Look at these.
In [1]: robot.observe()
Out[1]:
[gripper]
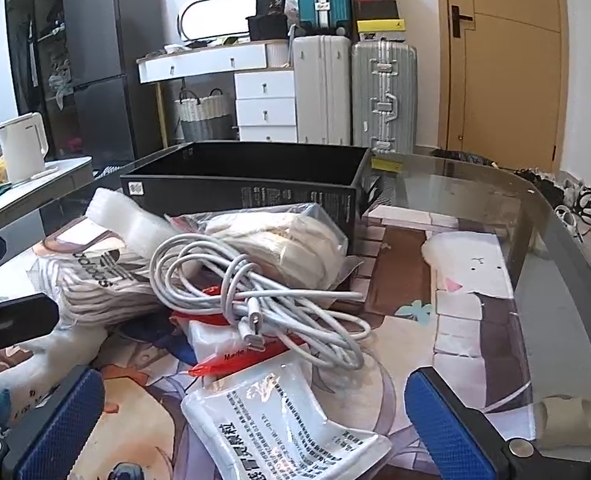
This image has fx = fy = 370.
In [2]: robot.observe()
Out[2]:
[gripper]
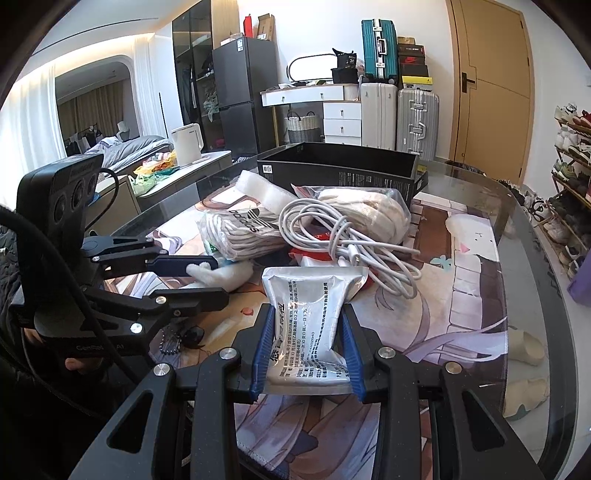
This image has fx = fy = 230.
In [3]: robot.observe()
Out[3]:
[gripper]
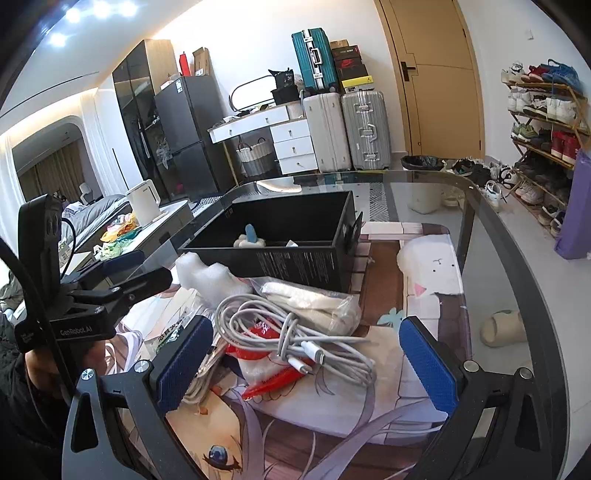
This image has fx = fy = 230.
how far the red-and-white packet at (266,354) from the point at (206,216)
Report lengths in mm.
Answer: 516
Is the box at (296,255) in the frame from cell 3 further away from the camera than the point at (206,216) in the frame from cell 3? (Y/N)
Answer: N
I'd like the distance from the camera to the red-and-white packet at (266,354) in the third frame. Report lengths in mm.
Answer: 164
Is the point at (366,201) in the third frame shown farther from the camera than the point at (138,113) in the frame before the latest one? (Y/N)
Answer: N
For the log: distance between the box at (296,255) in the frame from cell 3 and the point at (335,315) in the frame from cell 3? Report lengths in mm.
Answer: 62
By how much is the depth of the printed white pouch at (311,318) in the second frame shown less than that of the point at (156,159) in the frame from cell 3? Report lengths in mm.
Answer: 2097
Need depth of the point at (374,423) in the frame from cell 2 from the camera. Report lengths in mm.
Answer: 100
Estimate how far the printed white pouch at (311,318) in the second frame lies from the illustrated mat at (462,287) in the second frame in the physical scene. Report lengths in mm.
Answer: 150
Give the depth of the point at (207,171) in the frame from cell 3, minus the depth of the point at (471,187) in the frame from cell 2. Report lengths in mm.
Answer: 1723
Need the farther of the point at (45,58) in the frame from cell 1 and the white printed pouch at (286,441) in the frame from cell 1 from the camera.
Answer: point at (45,58) in the frame from cell 1
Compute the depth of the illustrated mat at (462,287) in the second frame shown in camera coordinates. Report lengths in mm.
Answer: 173
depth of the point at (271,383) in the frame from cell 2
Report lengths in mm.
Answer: 92
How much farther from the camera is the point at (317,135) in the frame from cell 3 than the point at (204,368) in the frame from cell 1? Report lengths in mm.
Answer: 1545
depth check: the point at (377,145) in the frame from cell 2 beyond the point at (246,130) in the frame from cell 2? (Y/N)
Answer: N
